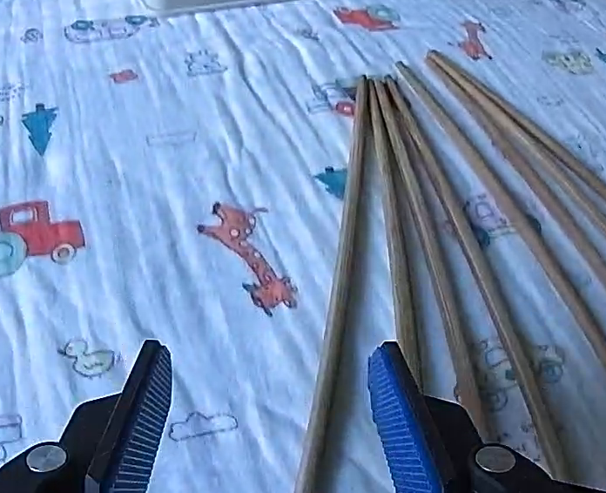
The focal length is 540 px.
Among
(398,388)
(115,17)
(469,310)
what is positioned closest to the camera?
(398,388)

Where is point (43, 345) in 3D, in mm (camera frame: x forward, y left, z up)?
(172, 91, -36)

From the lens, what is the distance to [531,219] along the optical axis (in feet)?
0.777

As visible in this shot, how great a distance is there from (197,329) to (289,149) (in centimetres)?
9.6

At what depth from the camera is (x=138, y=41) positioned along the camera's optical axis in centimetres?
27.4

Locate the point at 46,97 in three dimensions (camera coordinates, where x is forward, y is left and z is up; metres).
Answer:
(0.240, 0.128, 0.074)

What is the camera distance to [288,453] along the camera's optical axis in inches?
6.53

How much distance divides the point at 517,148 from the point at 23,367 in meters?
0.247

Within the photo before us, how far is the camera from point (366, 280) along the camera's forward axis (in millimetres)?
207

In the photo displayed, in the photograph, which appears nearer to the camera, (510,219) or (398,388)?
(398,388)

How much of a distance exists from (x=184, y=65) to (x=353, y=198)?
0.118 m

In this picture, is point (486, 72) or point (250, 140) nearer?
point (250, 140)

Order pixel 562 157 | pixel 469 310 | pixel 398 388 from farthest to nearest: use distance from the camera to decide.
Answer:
pixel 562 157
pixel 469 310
pixel 398 388

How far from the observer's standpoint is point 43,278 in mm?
186

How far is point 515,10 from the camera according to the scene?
36.5cm

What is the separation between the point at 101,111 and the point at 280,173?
0.092 meters

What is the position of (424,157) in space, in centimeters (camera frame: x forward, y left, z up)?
(24.3, -5.7, 4.1)

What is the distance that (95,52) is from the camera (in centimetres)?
26.5

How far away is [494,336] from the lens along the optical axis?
198mm

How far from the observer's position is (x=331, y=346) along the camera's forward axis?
18.5 centimetres

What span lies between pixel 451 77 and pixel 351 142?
0.089 metres

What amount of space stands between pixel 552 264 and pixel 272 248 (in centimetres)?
12.2

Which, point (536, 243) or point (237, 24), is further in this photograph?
point (237, 24)
